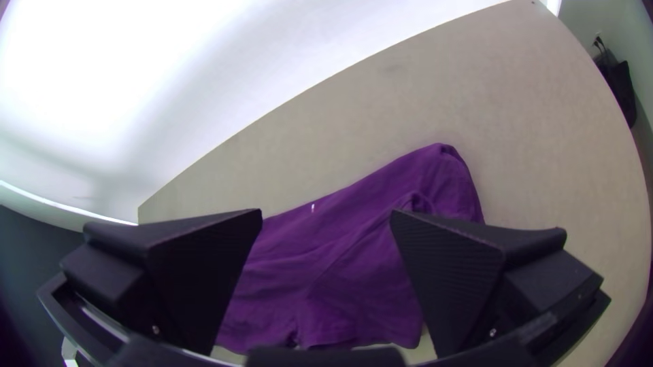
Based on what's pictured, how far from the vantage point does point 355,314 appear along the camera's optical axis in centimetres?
20.0

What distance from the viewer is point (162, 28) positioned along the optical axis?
0.231 metres

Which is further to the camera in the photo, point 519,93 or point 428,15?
point 428,15

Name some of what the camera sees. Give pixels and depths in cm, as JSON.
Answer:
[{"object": "purple shirt", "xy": [354, 254], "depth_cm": 21.3}]

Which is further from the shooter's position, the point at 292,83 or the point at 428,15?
the point at 292,83

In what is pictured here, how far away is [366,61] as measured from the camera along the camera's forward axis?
316 mm

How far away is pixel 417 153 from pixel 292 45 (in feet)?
0.837

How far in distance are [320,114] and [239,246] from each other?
264 millimetres

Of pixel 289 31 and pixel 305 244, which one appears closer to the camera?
pixel 305 244

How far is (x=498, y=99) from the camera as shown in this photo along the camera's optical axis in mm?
213

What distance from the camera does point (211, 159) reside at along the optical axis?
0.434m

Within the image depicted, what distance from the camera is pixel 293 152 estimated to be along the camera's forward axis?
1.096ft

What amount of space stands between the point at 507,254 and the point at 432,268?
0.121ft

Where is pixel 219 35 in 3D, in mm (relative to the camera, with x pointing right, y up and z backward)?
(-158, 176, -283)

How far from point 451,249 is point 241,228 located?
77 mm

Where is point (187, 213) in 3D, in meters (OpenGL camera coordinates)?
(-0.307, -0.126, -0.438)

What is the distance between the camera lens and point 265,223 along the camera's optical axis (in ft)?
1.014

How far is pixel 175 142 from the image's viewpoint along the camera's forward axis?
0.458 m
